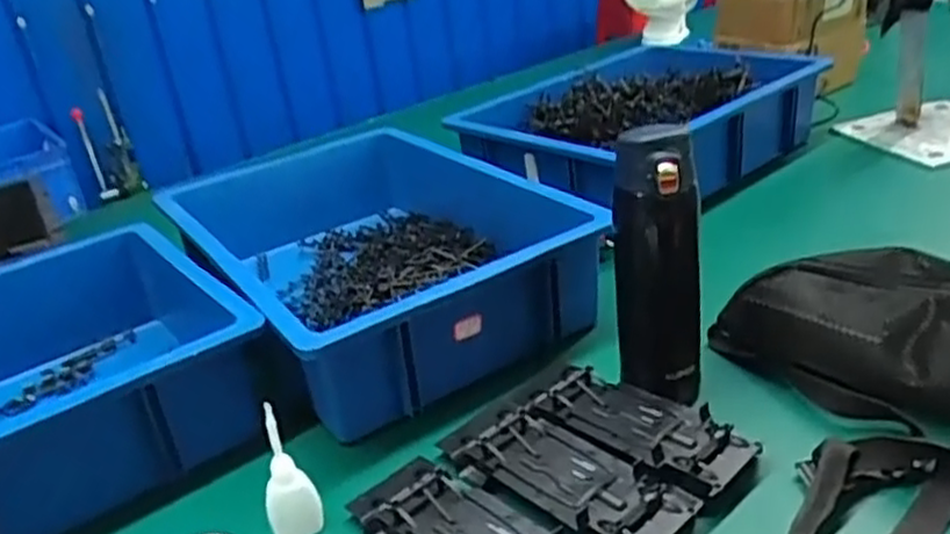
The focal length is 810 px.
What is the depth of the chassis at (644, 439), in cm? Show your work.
Endpoints: (558, 375), (743, 470)
Physical size ≈ 16.0 cm
Size in the image = √((743 − 558)² + (470 − 375)²) = 208 px
Distance from the camera = focal length × physical size ÷ size in the image = 810 × 16.0 ÷ 208 = 62.3 cm
